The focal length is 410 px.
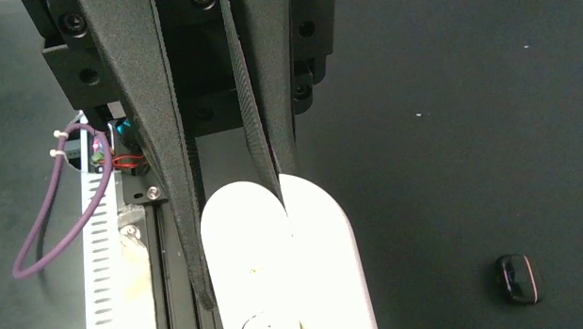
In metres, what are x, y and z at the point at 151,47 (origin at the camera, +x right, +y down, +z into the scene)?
(-0.038, -0.032, 0.110)

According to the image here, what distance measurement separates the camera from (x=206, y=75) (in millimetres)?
147

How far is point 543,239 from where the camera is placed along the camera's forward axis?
0.485m

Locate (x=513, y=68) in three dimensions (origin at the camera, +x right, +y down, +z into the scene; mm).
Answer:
(320, -139, 613)

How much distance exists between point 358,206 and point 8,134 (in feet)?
1.449

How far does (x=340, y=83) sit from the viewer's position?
574mm

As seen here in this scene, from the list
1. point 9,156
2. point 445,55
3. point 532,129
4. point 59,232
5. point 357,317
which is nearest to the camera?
point 357,317

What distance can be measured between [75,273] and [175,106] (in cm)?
38.8

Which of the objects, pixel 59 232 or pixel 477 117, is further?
pixel 477 117

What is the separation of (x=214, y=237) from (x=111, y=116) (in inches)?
3.64

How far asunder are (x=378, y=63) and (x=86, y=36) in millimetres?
518

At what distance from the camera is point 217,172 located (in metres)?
0.490

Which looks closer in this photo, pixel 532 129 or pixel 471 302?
pixel 471 302

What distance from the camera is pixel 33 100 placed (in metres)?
0.517

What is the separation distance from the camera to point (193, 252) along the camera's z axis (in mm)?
111

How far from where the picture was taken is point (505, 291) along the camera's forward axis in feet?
1.448

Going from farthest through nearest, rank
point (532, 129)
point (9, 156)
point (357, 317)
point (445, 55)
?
point (445, 55)
point (532, 129)
point (9, 156)
point (357, 317)

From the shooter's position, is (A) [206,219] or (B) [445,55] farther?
(B) [445,55]

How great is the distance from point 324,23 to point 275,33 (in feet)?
0.149

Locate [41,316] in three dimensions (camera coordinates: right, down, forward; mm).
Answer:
(-255, 155, 391)

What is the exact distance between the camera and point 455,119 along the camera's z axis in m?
0.559

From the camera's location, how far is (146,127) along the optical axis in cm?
10.7

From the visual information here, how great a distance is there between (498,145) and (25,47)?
658 mm
